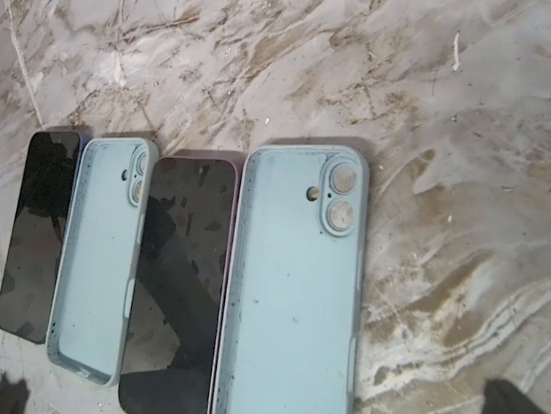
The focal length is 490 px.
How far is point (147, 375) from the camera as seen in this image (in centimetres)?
30.6

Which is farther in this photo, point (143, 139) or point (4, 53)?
point (4, 53)

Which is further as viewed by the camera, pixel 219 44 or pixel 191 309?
pixel 219 44

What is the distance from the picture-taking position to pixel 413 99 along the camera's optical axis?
0.25 m

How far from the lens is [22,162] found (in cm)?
41.5

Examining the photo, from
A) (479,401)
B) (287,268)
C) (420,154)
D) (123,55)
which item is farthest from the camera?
(123,55)

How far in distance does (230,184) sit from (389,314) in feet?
0.36

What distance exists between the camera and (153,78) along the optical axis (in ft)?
1.14

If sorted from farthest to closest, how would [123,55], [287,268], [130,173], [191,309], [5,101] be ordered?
[5,101] → [123,55] → [130,173] → [191,309] → [287,268]

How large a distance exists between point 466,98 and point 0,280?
0.38 metres

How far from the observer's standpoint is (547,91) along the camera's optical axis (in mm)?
220

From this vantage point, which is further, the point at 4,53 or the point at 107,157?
the point at 4,53

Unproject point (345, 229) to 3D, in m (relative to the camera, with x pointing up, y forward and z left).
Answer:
(-0.009, 0.260, -0.035)

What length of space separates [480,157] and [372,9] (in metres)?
0.10

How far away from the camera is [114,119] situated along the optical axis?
362 millimetres

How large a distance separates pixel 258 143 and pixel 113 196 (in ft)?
0.40

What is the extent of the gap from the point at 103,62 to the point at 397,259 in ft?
0.90

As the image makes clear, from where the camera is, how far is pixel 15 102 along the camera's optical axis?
43.6 centimetres

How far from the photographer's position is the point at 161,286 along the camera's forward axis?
1.007 feet

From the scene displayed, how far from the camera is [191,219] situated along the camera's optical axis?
30.1 centimetres

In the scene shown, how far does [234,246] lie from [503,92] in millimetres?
158

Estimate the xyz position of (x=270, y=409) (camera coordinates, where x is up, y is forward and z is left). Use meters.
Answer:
(-0.094, 0.270, 0.004)

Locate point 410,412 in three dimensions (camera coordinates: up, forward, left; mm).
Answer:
(-82, 237, -59)
